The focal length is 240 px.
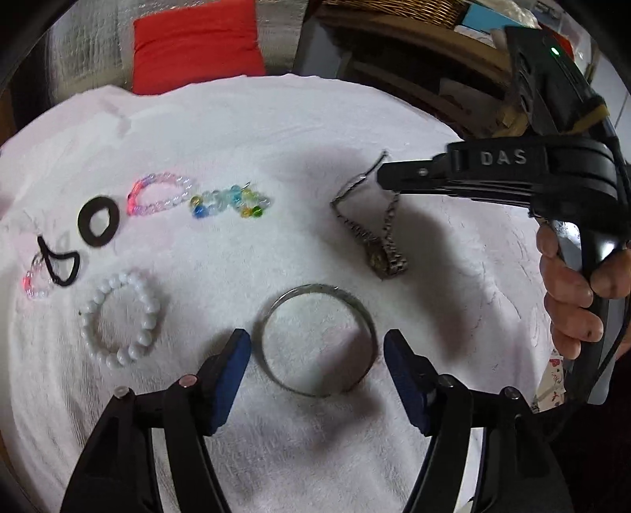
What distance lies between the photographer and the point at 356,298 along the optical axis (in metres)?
0.146

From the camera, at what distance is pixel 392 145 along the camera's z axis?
275mm

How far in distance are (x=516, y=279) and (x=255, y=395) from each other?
0.869 feet

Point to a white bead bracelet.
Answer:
(120, 319)

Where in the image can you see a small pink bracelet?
(27,283)

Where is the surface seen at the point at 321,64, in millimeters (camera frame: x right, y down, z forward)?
(31, -910, 780)

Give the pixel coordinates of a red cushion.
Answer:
[195,43]

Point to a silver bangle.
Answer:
(315, 340)

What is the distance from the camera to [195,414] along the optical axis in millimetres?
60

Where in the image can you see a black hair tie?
(98,221)

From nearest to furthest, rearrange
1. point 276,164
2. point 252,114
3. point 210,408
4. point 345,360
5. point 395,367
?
point 210,408
point 395,367
point 345,360
point 276,164
point 252,114

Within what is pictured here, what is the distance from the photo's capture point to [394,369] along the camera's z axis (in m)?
0.098

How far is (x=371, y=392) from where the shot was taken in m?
0.117

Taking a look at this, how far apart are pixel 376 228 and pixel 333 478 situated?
170mm

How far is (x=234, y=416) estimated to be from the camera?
0.328 feet

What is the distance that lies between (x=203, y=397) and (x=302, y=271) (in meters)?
0.097

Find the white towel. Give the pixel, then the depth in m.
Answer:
[300,130], 0.245 m

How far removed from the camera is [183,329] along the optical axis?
0.387 feet

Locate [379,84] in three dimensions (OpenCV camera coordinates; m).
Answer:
(0.262, -0.752, 0.739)

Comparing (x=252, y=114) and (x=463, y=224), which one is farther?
(x=252, y=114)

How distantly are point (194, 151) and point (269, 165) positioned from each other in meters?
0.082

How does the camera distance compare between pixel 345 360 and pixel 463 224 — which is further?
pixel 463 224

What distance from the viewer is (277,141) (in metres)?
0.222
